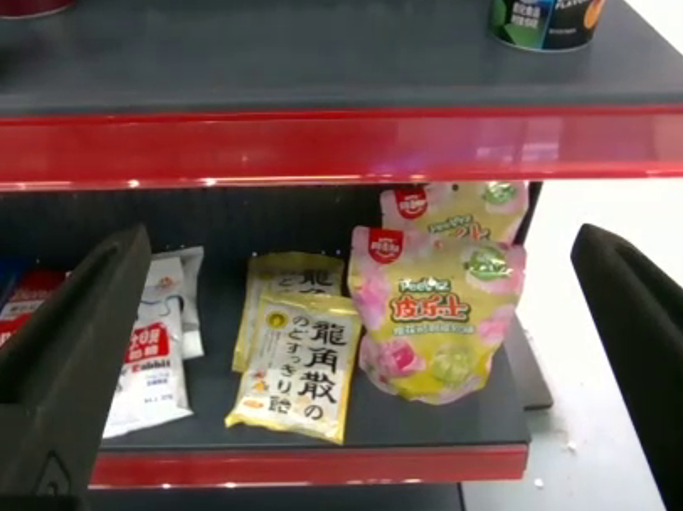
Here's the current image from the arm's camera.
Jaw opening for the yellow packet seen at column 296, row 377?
11.9 centimetres
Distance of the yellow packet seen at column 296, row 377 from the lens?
64.0 centimetres
